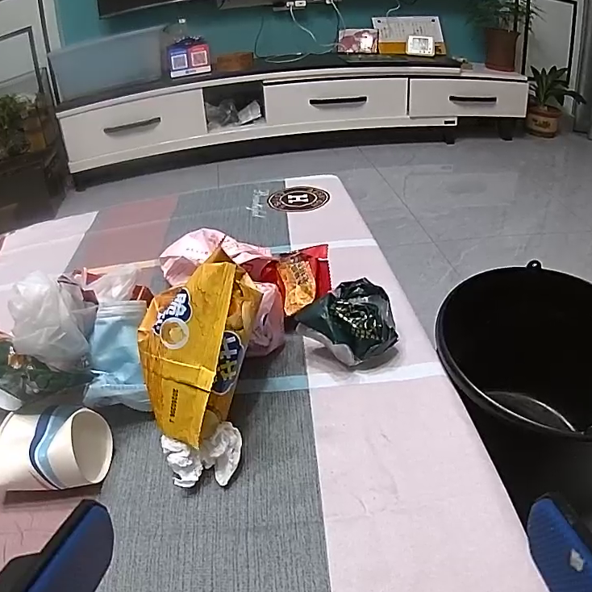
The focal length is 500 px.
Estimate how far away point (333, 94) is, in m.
1.80
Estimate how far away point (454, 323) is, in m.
0.45
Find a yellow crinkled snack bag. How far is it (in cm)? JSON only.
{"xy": [194, 332], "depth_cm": 29.0}
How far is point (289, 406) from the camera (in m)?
0.37
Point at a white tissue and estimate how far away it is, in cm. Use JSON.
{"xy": [221, 448], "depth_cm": 31.6}
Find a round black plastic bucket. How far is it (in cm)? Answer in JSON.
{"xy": [557, 372], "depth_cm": 51.6}
